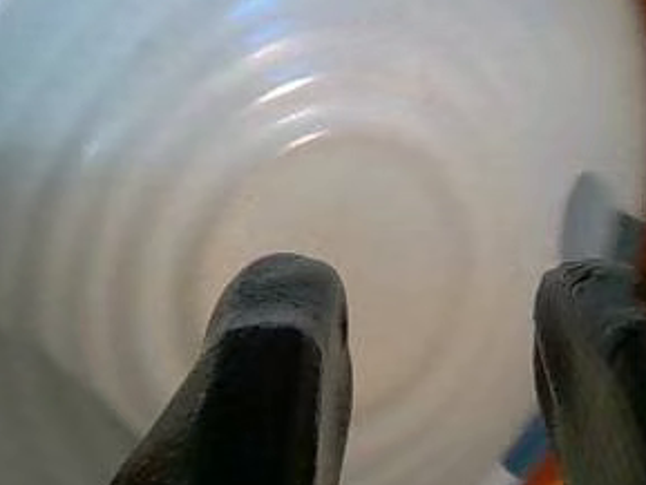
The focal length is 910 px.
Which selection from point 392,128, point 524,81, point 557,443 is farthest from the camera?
point 392,128

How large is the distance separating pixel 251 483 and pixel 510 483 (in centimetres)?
4.5

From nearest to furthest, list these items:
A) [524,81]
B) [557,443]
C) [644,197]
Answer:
[557,443] < [644,197] < [524,81]

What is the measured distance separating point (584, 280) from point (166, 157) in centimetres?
12.9

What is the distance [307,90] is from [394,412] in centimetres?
7.3

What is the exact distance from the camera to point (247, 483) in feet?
0.216

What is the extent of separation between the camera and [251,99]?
0.201 m

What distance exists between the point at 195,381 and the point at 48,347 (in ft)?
0.414

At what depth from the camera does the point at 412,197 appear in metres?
0.180

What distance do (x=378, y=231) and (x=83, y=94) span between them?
0.236 ft

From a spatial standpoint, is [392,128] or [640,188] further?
[392,128]

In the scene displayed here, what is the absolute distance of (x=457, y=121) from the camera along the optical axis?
0.174m

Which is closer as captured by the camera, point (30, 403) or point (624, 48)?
point (624, 48)

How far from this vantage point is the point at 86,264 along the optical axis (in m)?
0.202

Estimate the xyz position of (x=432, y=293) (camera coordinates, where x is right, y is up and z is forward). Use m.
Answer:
(0.021, -0.010, 0.170)

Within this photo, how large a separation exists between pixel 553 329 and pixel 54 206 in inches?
5.36

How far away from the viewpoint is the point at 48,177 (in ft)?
0.654

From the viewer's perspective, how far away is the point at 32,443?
18.3 centimetres

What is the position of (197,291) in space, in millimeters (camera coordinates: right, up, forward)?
(-27, -11, 202)

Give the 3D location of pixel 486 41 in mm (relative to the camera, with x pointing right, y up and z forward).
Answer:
(30, 37, 164)

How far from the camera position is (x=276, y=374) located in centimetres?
7.7

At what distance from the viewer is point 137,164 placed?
8.04 inches

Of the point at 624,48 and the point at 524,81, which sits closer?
the point at 624,48
